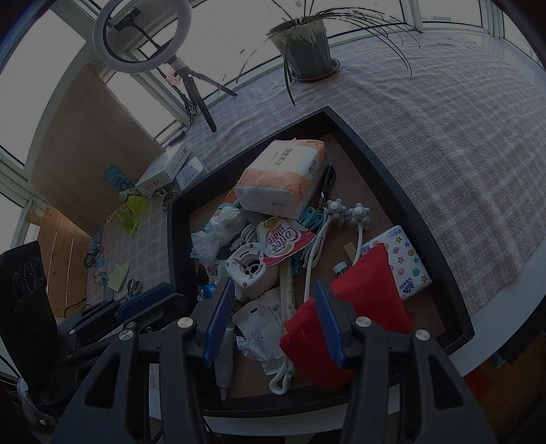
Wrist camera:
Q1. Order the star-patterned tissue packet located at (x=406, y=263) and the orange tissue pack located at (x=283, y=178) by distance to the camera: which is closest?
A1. The star-patterned tissue packet

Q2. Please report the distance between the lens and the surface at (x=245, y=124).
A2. Approx. 16.5 in

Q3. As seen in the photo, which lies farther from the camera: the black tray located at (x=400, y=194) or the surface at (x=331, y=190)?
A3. The surface at (x=331, y=190)

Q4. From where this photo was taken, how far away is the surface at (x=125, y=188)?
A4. Approx. 20.7 in

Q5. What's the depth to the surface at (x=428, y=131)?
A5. Approx. 9.3 in

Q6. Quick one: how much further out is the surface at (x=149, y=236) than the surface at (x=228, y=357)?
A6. Approx. 7.5 in

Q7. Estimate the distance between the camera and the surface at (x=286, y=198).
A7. Approx. 8.6 in

